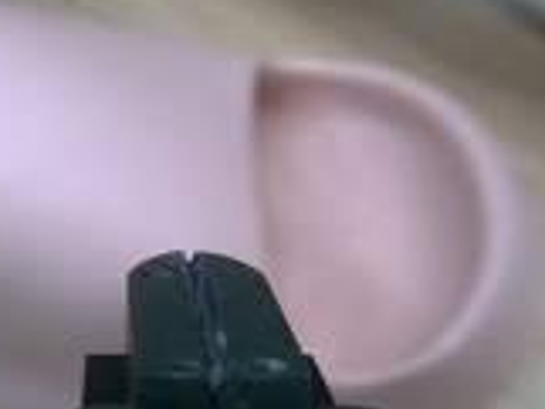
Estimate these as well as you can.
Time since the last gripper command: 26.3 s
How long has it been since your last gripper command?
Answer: 26.3 seconds
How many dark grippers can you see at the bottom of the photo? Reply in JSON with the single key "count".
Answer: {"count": 1}
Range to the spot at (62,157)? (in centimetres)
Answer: Around 14 cm.
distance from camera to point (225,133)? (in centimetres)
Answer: Its depth is about 16 cm.
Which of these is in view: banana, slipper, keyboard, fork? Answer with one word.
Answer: Slipper
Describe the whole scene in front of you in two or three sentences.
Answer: A pale pink item that looks like a slipper or slide lies on a light brown surface, with its rounded, rimmed end to the right. The inside of that end has a fine textured pattern. My dark gripper, with scuffed tips, is in front of it at the bottom of the view.
